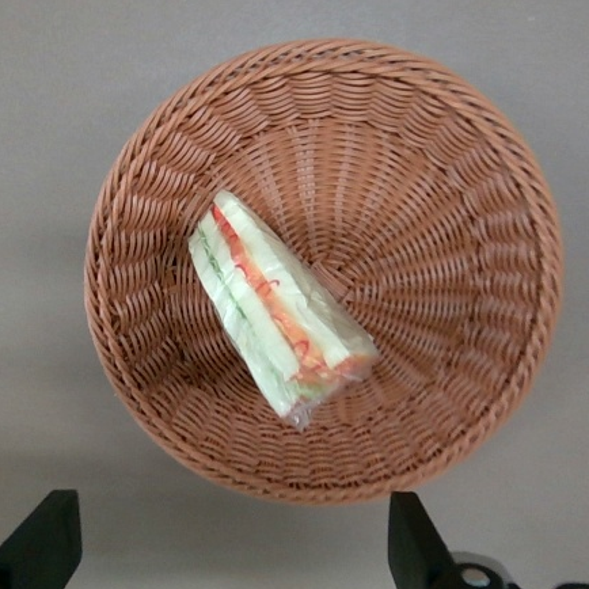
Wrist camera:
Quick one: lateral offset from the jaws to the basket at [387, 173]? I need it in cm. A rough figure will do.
Just about 8 cm right.
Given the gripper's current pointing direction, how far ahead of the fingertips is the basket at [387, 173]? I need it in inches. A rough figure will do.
The basket at [387, 173]: 8 in.
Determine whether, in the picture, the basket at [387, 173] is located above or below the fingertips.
The basket at [387, 173] appears above the fingertips in the picture.
